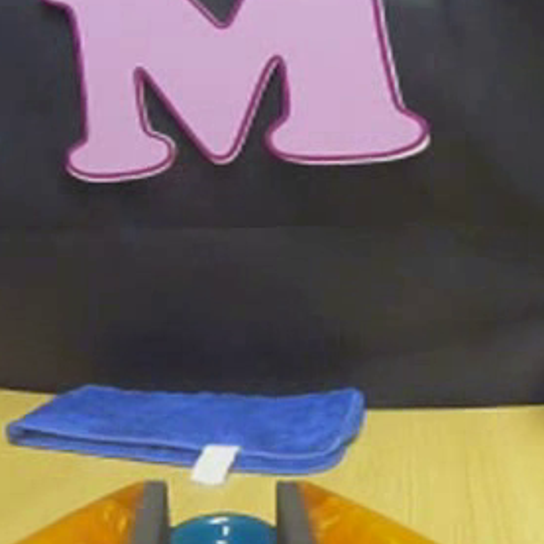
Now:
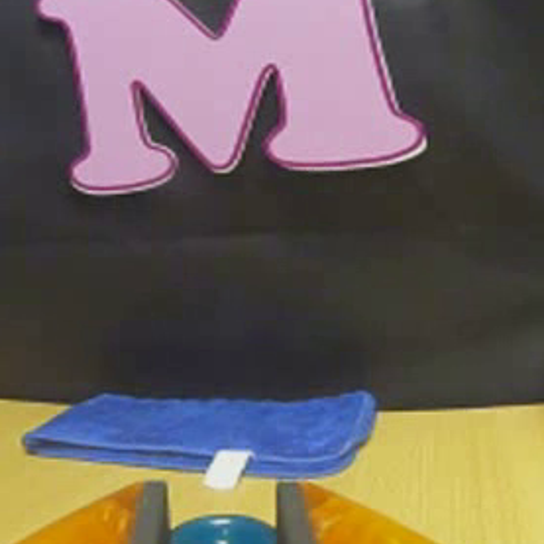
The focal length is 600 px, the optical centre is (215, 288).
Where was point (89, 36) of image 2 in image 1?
[94, 22]
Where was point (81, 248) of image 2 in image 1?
[73, 236]
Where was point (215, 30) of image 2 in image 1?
[222, 20]
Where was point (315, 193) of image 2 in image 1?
[314, 187]
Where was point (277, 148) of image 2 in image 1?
[279, 140]
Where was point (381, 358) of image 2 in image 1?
[372, 356]
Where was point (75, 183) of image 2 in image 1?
[71, 169]
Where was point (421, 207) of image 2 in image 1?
[420, 205]
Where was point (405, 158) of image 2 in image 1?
[407, 154]
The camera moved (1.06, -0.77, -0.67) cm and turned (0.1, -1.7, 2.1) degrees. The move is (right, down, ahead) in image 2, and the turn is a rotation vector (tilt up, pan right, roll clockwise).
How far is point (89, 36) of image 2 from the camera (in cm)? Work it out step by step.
Same point in image 1: (94, 22)
Lens distortion: too large to triangulate
Estimated depth: about 52.4 cm
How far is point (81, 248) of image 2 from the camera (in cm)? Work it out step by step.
Same point in image 1: (73, 236)
Lens distortion: too large to triangulate
Estimated depth: about 61.9 cm
